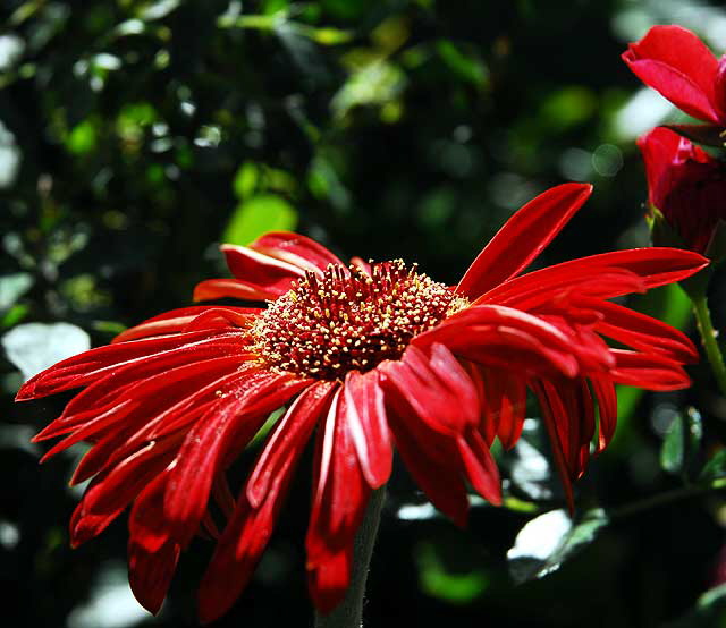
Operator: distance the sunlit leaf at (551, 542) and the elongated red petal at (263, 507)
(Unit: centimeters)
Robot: The distance is about 7 centimeters.
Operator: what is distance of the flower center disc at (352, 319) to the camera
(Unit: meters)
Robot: Around 0.24 meters.
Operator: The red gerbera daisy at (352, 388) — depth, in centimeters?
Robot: Approximately 22 centimeters.
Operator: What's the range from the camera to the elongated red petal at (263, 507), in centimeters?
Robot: The depth is 20 centimeters.
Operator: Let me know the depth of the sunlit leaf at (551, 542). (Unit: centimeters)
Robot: Roughly 25 centimeters.
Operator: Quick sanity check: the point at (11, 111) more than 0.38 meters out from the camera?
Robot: No.
